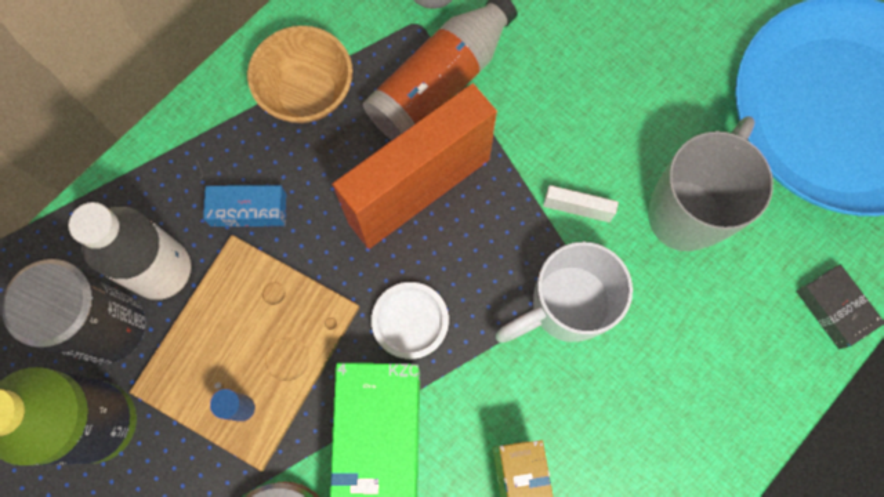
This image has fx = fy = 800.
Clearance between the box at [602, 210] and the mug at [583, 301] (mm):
48
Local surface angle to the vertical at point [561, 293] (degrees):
90
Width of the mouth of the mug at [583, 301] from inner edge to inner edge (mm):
71
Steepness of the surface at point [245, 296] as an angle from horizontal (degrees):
0
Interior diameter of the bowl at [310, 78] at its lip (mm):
87
